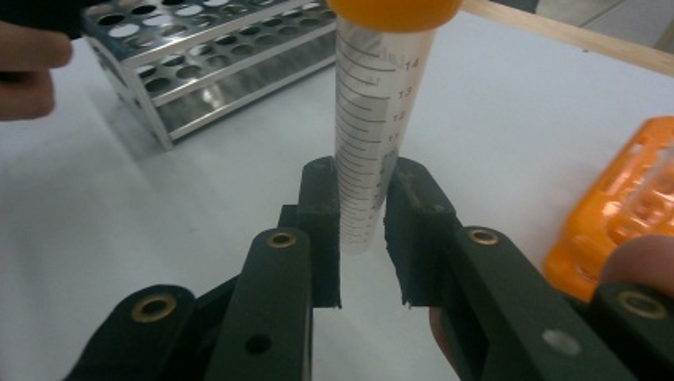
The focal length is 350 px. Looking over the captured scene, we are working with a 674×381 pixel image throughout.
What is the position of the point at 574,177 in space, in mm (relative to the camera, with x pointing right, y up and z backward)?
(161, 9, -231)

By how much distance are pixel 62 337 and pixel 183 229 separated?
77mm

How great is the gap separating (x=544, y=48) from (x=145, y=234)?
394 millimetres

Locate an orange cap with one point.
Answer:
(395, 11)

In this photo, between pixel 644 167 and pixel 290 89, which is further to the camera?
pixel 290 89

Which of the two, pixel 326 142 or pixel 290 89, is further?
pixel 290 89

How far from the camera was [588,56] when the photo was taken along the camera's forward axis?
33.4cm

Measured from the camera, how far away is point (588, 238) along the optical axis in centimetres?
14.3

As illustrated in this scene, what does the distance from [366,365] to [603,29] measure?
243.5cm

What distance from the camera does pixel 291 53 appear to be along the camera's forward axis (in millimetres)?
304

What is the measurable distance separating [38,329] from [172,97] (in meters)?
0.154

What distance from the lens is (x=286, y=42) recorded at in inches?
11.03

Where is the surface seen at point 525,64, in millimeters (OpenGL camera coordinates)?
(181, 121, -328)

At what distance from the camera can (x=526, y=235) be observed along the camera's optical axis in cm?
20.2

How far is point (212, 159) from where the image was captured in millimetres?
253

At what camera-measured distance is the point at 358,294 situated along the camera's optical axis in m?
0.181

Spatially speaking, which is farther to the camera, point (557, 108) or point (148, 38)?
point (557, 108)

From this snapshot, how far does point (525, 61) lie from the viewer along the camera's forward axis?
331 mm
